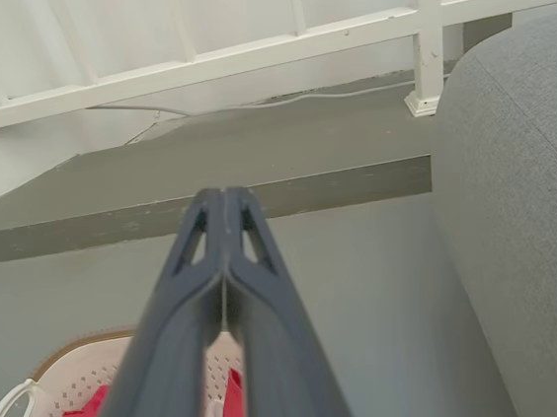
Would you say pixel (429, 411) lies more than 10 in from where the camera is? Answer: Yes.
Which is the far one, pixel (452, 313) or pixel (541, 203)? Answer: Pixel (452, 313).
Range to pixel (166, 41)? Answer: 39.2 in.
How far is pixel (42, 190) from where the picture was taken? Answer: 36.1 in.
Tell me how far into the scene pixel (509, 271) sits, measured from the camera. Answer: 14.9 in.
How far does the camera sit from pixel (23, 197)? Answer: 35.9 in.
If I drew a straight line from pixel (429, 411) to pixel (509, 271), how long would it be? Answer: 9.0 in.
